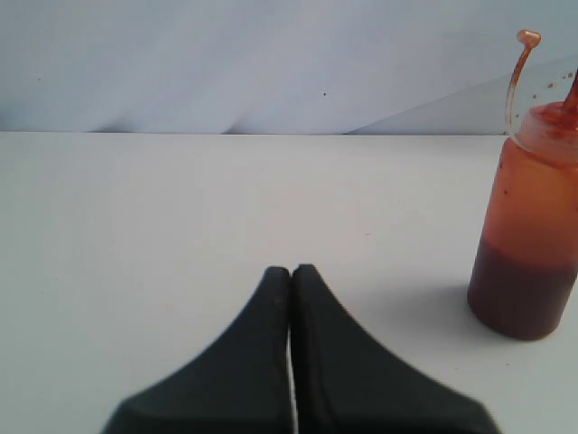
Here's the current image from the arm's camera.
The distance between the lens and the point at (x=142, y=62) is 68.8cm.
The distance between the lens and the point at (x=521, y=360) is 33.4cm.
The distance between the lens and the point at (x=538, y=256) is 31.5cm.
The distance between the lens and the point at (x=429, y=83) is 68.2cm.
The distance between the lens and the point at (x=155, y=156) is 67.0cm.
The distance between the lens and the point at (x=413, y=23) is 63.4cm.
